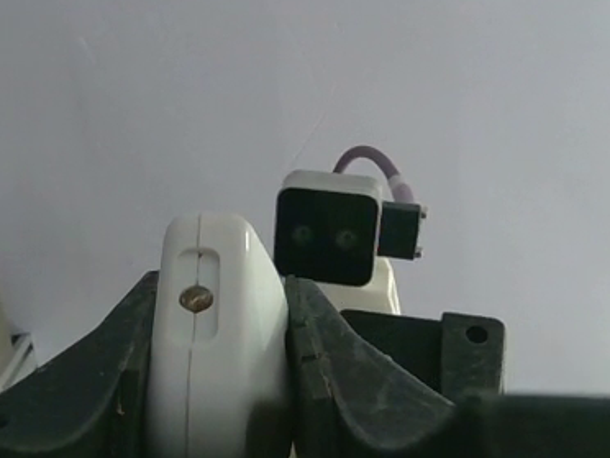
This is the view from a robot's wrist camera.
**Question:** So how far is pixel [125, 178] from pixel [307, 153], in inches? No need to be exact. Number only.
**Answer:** 7

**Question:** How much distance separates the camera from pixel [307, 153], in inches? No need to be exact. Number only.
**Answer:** 29

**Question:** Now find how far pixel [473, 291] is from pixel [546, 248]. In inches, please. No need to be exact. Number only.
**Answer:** 4

